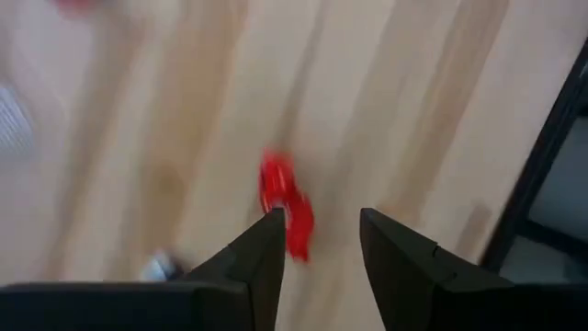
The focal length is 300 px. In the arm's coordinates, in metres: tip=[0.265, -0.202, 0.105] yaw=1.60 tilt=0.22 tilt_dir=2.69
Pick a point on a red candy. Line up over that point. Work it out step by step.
Red candy: at (280, 193)
Where the gripper would land: (295, 172)
Error right in the picture ≈ -0.011 m
Error up in the picture ≈ -0.012 m
Picture right, in the arm's axes = (cos(yaw), sin(yaw)) = (cos(1.60), sin(1.60)) = (-0.029, 1.000)
Picture up, in the arm's axes = (-sin(yaw), cos(yaw)) = (-1.000, -0.029)
Move = error right × picture right + error up × picture up = -0.011 × (-0.029, 1.000) + (-0.012) × (-1.000, -0.029) = (0.012, -0.011) m
New position = tip + move = (0.265, -0.202) + (0.012, -0.011) = (0.277, -0.213) m
Distance to move = √(0.012² + (-0.011)²) = 0.016 m
Already lined up (within 0.02 m)? 0.016 < 0.02, so yes
